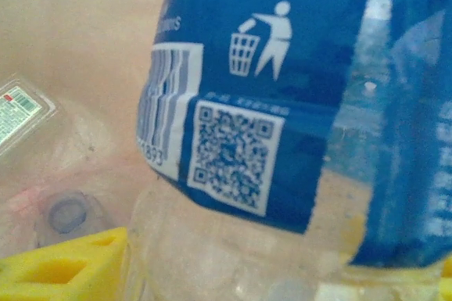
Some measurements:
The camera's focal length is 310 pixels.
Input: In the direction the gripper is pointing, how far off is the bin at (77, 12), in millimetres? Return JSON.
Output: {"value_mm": 123}
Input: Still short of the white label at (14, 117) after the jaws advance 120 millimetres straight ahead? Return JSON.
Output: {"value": true}
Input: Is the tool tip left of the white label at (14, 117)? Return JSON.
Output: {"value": false}
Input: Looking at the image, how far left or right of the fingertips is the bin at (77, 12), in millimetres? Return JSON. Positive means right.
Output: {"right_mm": -96}
